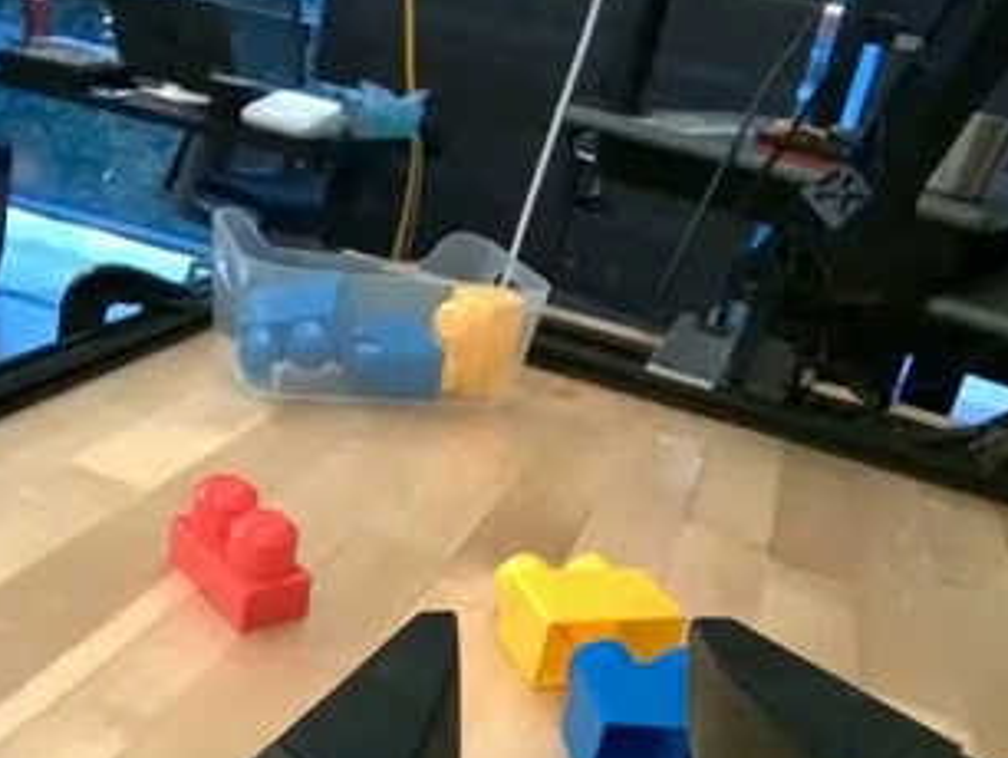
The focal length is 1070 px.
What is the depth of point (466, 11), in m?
3.04
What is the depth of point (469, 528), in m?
0.53
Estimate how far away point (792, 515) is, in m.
0.62
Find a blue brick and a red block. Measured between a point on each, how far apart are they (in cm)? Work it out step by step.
Blue brick: pixel (627, 700), depth ≈ 36.7 cm
Red block: pixel (232, 538), depth ≈ 42.0 cm
Difference across the image ≈ 15.6 cm
Depth difference = 42.0 - 36.7 = 5.3 cm
Straight-line distance = √(difference across the image² + depth difference²) = √(15.6² + 5.3²) = 16.5 cm
